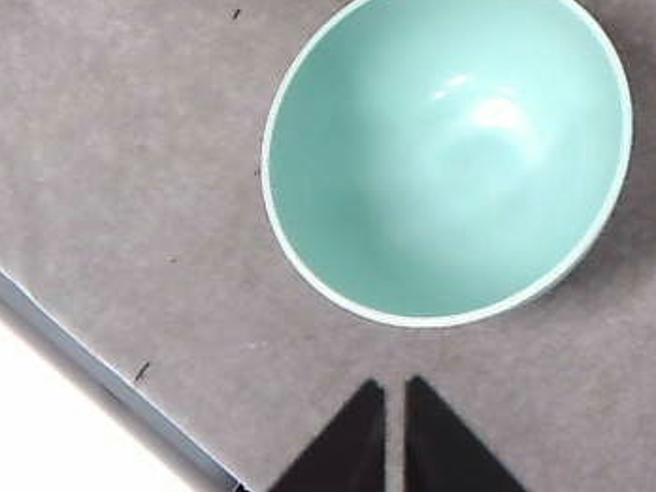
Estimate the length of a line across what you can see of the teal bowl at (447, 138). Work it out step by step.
Real size ≈ 12.1 cm
Edges: (262, 147), (630, 147)
Size in the image = 630 − 262 = 368 px
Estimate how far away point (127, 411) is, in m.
0.338
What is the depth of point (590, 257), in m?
0.297
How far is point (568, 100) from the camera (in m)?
0.293
